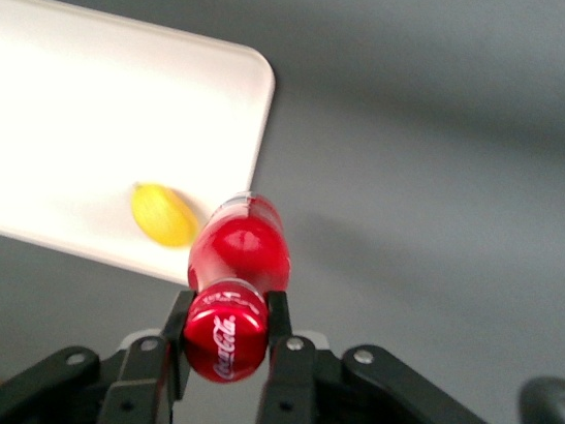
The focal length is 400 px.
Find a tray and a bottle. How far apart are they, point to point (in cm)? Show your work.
Tray: at (59, 106), depth: about 44.0 cm
Bottle: at (239, 253), depth: about 16.2 cm
Offset across the image: about 23.6 cm
Depth offset = 44.0 - 16.2 = 27.8 cm
Straight-line distance = sqrt(offset across the image^2 + depth offset^2) = sqrt(23.6^2 + 27.8^2) = 36.5 cm
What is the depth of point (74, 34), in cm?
43.4
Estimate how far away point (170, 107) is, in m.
0.434
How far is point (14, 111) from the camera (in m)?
0.443
